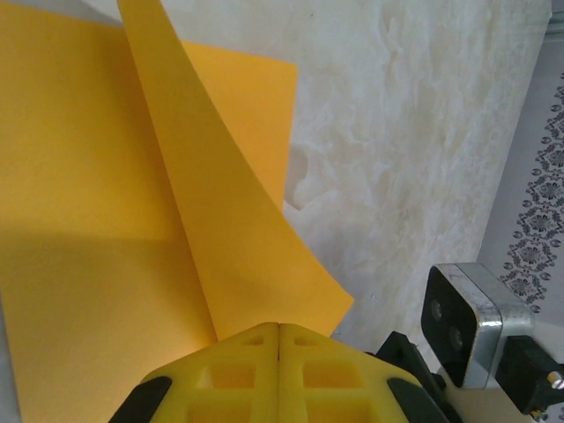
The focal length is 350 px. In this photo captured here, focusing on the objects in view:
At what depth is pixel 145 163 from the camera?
0.325 feet

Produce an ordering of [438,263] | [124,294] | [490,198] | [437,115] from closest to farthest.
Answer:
1. [124,294]
2. [437,115]
3. [438,263]
4. [490,198]

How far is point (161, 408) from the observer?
0.182ft

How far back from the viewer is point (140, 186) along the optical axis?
0.326 ft

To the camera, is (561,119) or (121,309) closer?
(121,309)

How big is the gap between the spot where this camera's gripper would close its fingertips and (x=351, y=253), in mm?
131

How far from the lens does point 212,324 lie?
13.5 cm

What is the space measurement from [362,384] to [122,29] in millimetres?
97

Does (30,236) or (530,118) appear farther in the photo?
(530,118)

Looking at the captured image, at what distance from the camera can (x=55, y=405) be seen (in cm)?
9.6

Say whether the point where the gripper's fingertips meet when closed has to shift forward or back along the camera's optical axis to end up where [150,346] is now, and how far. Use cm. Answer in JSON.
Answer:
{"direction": "forward", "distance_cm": 2.2}

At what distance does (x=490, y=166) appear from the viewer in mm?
502

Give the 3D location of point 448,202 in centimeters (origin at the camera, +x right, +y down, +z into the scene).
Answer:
(18.2, -1.3, 36.5)

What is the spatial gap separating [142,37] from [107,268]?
6.1 cm

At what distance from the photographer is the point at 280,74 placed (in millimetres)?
131

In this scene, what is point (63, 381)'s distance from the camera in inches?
3.78

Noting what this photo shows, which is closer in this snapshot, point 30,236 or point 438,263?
point 30,236

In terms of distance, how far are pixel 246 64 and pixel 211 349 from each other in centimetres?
9.1

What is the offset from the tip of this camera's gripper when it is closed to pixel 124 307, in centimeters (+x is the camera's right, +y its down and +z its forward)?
(-4.7, -0.6, 1.1)

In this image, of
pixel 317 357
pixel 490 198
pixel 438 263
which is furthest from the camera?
pixel 490 198

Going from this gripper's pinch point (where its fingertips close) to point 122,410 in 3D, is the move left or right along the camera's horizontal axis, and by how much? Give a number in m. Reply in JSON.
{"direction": "left", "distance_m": 0.025}

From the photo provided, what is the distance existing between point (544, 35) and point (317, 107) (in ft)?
2.215

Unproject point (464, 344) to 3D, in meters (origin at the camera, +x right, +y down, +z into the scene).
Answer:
(0.076, 0.052, 0.138)

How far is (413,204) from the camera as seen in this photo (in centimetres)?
28.2

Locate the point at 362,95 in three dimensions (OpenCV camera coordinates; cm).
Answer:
(4.5, -6.2, 18.1)

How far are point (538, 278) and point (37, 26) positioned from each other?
744 mm

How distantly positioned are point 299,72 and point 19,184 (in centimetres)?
10.5
